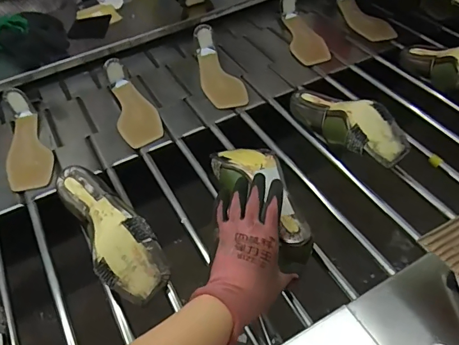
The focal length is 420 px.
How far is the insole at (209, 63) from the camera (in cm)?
82.0
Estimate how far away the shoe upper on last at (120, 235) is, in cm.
56.6
